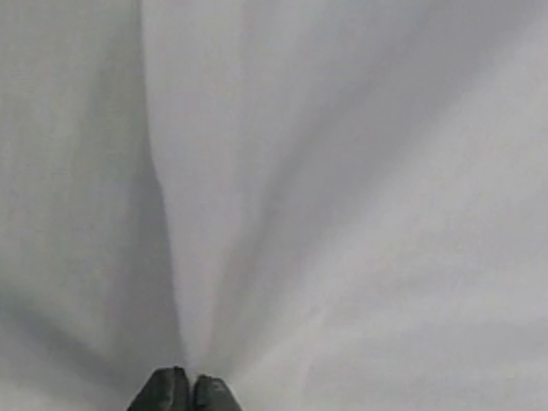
distance camera to pixel (312, 35) = 0.18 m.
pixel (136, 319) to pixel (241, 31) straight line = 0.07 m.
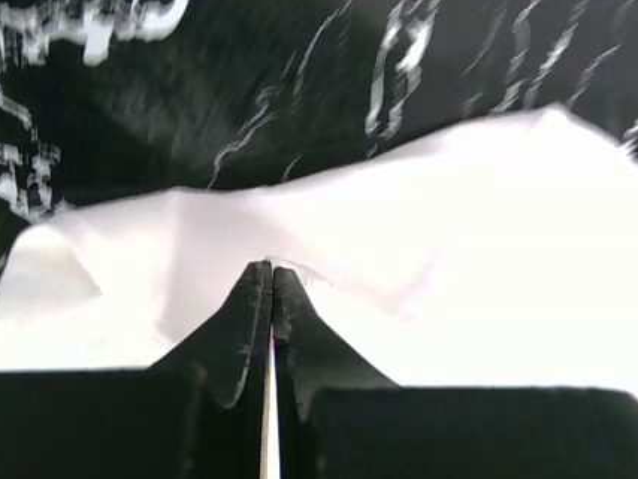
distance camera to pixel (516, 232) = 0.27 m.
pixel (429, 111) to pixel (392, 242) straight line = 0.05 m.
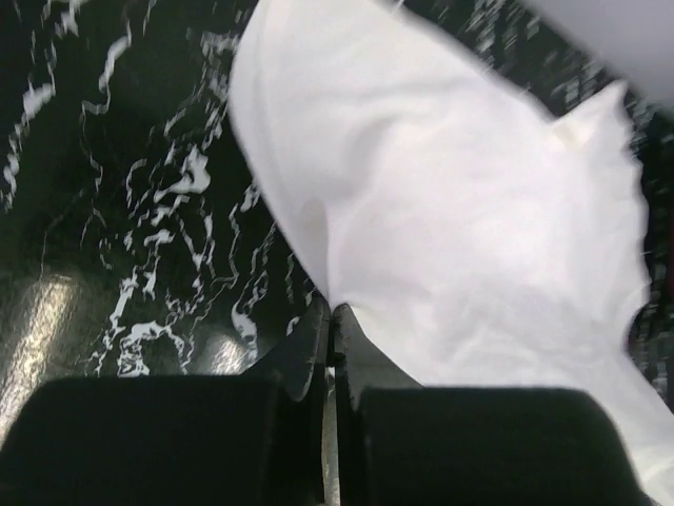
distance camera to pixel (615, 36) = 0.59 m.
pixel (217, 72) to pixel (542, 276) straight line = 0.41 m.
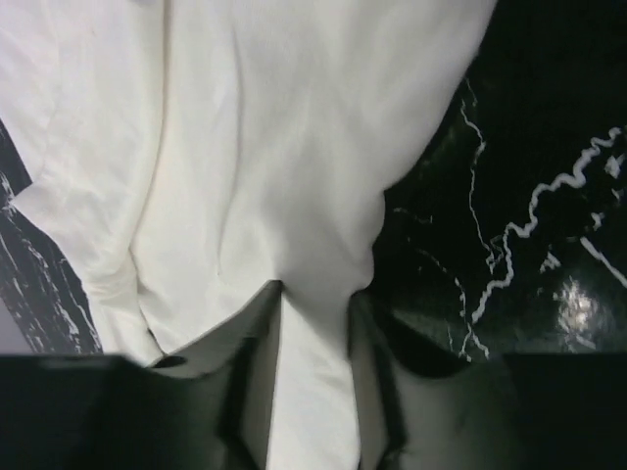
distance camera to pixel (149, 267) = 0.22 m.
pixel (56, 105) to pixel (245, 293) straight line = 0.14 m.
